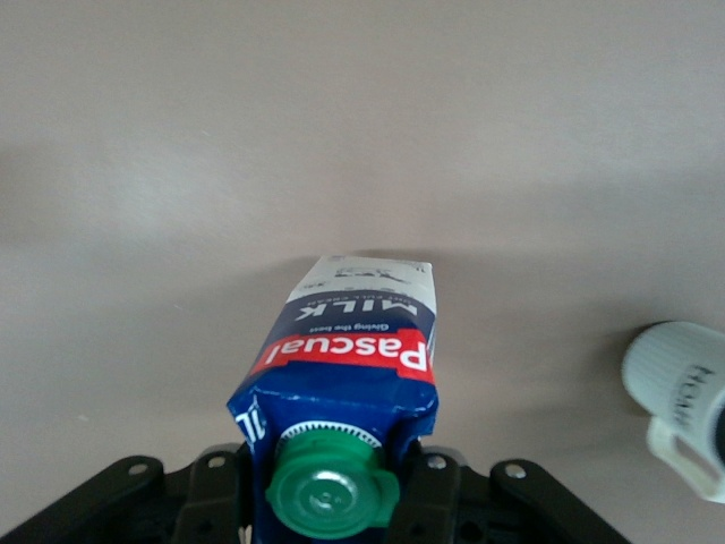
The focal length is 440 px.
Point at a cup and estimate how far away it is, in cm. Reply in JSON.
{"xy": [681, 385], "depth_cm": 28.2}
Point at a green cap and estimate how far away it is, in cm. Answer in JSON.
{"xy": [332, 494], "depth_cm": 11.1}
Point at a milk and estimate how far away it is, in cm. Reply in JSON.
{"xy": [351, 353], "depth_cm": 13.2}
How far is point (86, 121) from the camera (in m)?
0.332
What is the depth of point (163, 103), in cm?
32.7
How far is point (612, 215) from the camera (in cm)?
33.1
